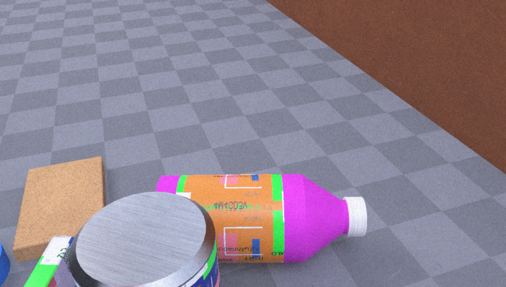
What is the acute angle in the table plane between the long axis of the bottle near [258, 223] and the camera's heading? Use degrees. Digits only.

89

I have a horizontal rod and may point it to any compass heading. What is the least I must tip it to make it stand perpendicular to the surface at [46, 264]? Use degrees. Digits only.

90

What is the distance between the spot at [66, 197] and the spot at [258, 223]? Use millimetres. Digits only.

190

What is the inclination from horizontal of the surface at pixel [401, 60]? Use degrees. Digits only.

90

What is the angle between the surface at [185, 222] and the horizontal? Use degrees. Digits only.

0

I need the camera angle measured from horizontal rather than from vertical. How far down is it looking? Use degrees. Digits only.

34

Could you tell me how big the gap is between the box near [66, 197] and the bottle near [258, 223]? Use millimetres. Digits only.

52

